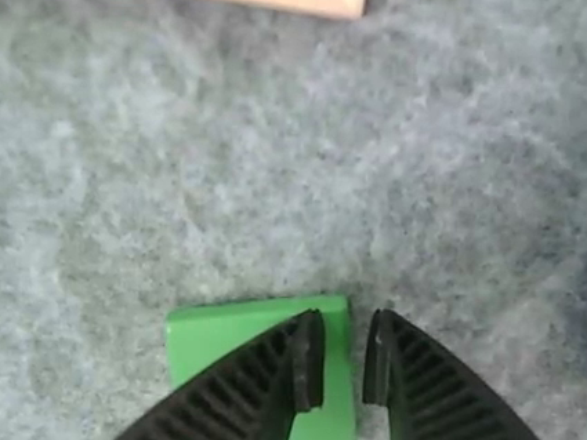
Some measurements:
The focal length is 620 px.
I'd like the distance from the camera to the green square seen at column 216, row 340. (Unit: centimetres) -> The green square seen at column 216, row 340 lies at roughly 12.2 centimetres from the camera.
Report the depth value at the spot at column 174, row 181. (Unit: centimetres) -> The camera is separated from the spot at column 174, row 181 by 12.2 centimetres.
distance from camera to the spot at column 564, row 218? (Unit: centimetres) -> Relative to the camera, the spot at column 564, row 218 sits at a depth of 12.0 centimetres.
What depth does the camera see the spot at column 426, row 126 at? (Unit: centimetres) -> From where the picture was taken, the spot at column 426, row 126 is about 11.6 centimetres away.
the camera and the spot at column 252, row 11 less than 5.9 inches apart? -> Yes
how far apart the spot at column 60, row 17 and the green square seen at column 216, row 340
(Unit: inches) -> Taking depth into account, the spot at column 60, row 17 and the green square seen at column 216, row 340 are 2.5 inches apart.
